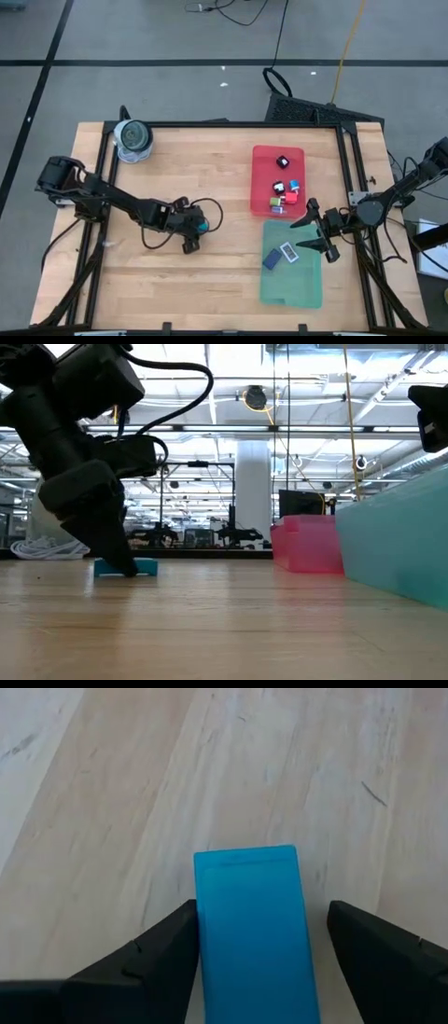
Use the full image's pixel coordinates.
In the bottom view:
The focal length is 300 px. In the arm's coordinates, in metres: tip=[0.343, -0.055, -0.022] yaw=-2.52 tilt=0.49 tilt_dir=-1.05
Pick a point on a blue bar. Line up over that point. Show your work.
Blue bar: at (256, 933)
Where the gripper would land: (264, 912)
Gap right in the picture ≈ -0.005 m
Gap up in the picture ≈ -0.005 m
Picture right, in the arm's axes = (cos(yaw), sin(yaw)) = (cos(-2.52), sin(-2.52)) = (-0.813, -0.582)
Picture up, in the arm's axes = (-sin(yaw), cos(yaw)) = (0.582, -0.813)
Move = gap right × picture right + gap up × picture up = -0.005 × (-0.813, -0.582) + (-0.005) × (0.582, -0.813) = (0.001, 0.007) m
New position = tip + move = (0.343, -0.055) + (0.001, 0.007) = (0.344, -0.048) m
Length of the move = √(0.001² + 0.007²) = 0.007 m
Already lined up (within 0.02 m)? 0.007 < 0.02, so yes
